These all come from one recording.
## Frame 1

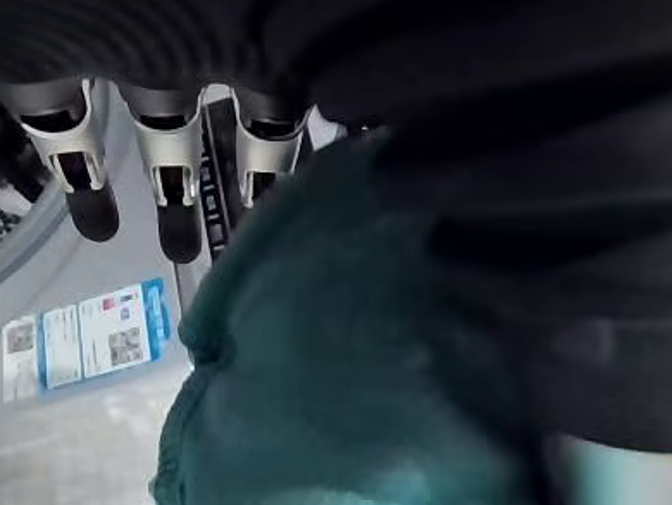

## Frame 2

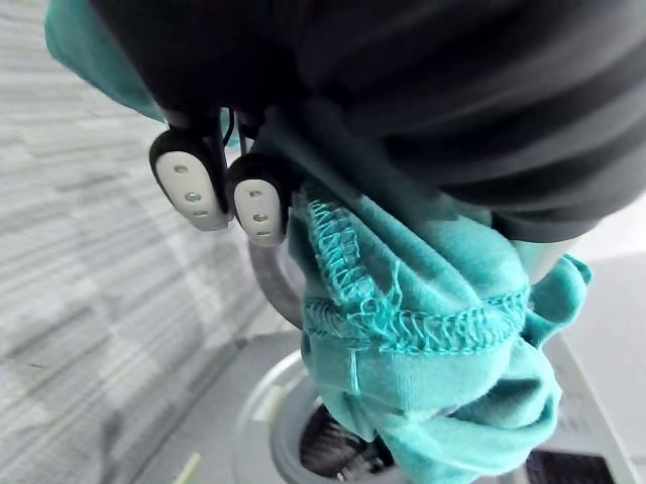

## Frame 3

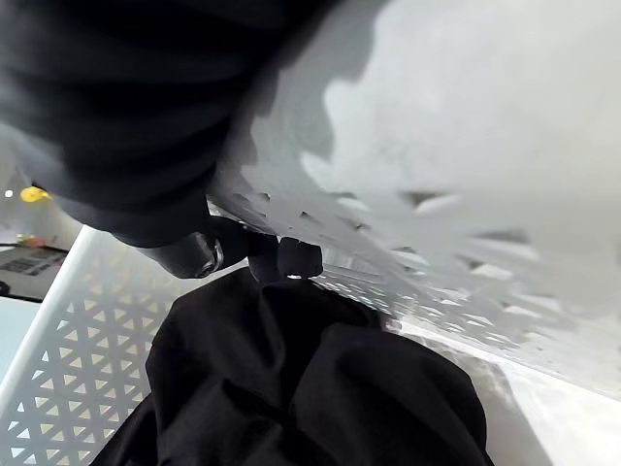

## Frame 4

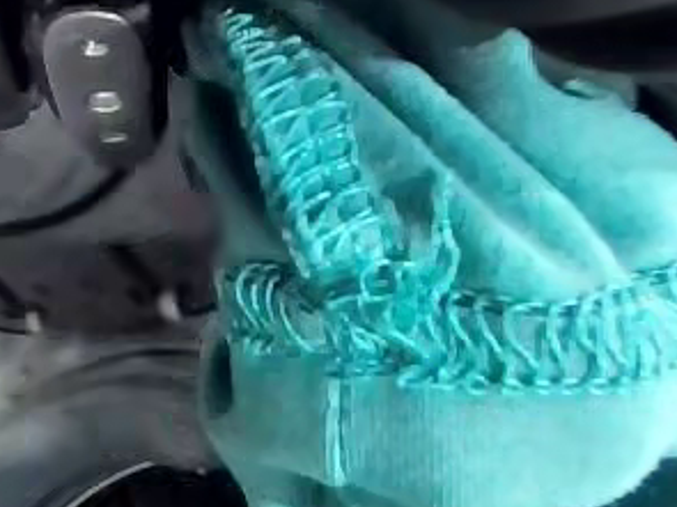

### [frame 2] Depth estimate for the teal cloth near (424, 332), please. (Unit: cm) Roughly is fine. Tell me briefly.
About 8 centimetres.

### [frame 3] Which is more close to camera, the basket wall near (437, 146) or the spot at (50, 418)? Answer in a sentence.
The basket wall near (437, 146) is the nearer one.

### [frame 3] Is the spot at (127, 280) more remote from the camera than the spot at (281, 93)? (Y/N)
Y

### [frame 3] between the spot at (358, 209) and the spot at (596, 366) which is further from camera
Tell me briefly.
Probably the spot at (596, 366).

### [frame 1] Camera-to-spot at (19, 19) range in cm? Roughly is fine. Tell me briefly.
7 centimetres, roughly.

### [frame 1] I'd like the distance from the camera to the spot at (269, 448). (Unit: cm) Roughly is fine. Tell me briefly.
8 centimetres, roughly.

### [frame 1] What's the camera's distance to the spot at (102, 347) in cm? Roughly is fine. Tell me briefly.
Roughly 33 centimetres from the viewpoint.

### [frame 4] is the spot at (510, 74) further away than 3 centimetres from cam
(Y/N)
Y

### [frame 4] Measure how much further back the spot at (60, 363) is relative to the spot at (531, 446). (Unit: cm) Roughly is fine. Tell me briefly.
32 centimetres, approximately.

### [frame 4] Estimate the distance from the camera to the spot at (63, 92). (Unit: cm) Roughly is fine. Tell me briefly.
Maybe 9 centimetres.

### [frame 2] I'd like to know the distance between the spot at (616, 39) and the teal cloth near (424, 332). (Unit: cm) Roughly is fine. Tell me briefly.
6 centimetres or so.

